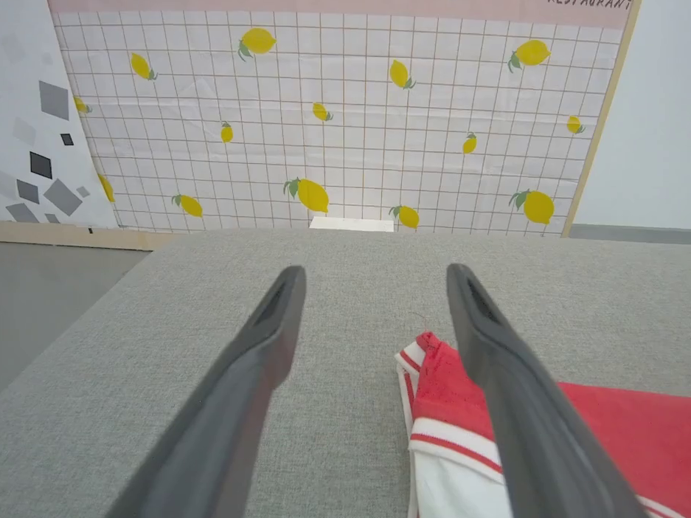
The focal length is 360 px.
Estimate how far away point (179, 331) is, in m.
0.291
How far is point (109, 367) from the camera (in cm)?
26.4
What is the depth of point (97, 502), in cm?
18.2
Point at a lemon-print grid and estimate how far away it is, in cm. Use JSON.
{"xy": [383, 156], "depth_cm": 89.1}
